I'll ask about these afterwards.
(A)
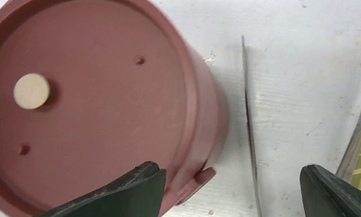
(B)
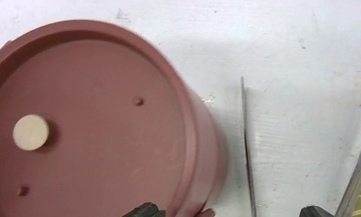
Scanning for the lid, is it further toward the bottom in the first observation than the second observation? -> no
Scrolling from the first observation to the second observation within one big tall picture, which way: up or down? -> up
